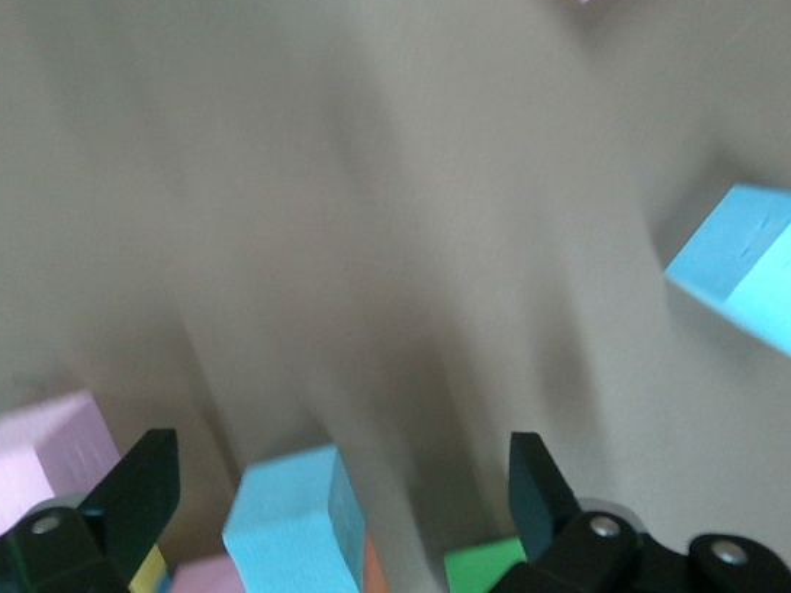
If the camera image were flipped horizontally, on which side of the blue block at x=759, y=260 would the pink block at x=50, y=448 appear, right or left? right
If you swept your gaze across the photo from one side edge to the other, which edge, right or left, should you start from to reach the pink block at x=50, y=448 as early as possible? left
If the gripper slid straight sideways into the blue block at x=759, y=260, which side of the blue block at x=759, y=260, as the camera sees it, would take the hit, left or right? left
